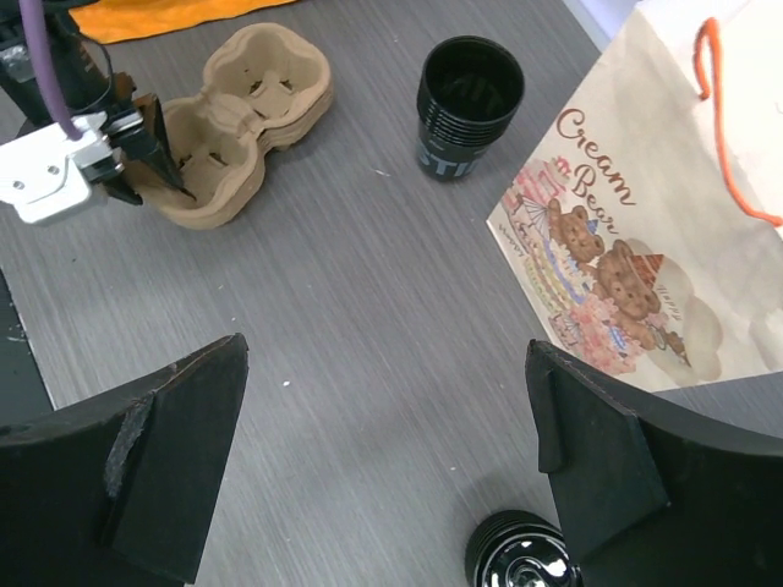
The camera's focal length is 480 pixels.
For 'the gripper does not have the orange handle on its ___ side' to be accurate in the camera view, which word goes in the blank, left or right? Left
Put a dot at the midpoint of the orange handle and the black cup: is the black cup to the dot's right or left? Left
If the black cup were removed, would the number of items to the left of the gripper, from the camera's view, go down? No
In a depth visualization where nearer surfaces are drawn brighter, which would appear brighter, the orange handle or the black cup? The orange handle
